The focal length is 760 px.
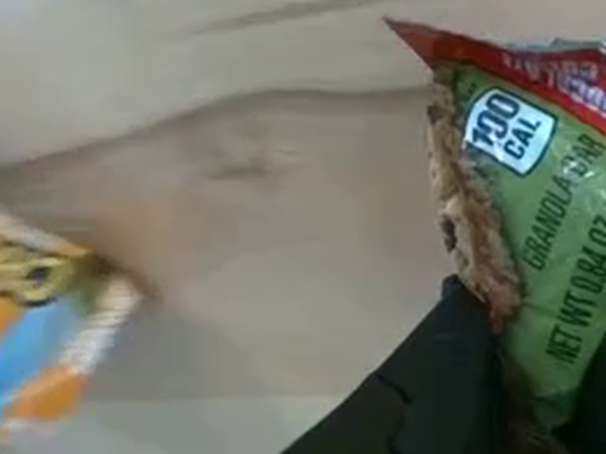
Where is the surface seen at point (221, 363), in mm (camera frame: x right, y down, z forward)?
(-15, 26, 156)

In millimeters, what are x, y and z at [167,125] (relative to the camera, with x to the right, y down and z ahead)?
(-23, -18, 141)

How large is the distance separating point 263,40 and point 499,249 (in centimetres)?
6.1

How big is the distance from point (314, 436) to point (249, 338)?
0.086 metres

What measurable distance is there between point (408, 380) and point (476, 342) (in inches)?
0.46

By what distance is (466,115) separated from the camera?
8.5 centimetres

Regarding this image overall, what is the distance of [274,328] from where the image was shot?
14.8 centimetres

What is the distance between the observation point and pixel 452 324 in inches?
3.42

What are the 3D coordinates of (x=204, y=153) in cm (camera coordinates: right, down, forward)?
(-1.6, -1.3, 14.0)

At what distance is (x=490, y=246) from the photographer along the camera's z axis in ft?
0.277

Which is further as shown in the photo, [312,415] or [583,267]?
[312,415]

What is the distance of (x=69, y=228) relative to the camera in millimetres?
160

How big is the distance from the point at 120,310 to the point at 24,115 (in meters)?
0.042

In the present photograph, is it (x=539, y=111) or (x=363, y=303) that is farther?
(x=363, y=303)

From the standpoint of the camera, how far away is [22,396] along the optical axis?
0.133m

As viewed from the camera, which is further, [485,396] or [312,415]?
[312,415]

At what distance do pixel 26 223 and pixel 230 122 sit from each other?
5.3cm

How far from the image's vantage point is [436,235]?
12.6 centimetres

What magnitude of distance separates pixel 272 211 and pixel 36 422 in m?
0.049

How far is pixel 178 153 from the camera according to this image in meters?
0.142

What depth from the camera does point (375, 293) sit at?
13.5 cm
